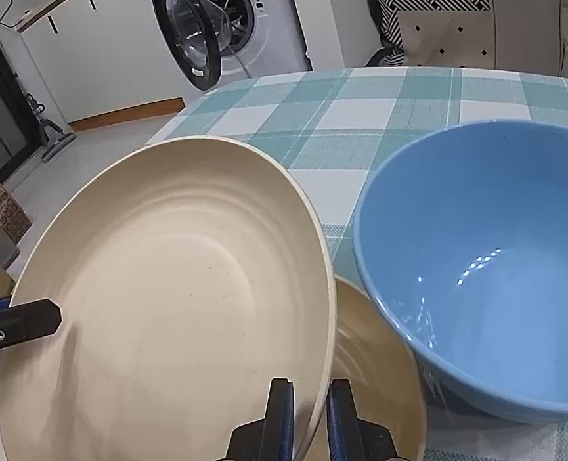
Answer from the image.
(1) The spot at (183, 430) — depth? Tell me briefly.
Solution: It's 14.4 centimeters away.
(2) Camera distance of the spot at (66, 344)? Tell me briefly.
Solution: 19.0 centimeters.
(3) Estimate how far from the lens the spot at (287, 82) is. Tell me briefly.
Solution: 56.4 centimeters from the camera.
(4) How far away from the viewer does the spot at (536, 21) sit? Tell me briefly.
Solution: Somewhere near 74.8 centimeters.
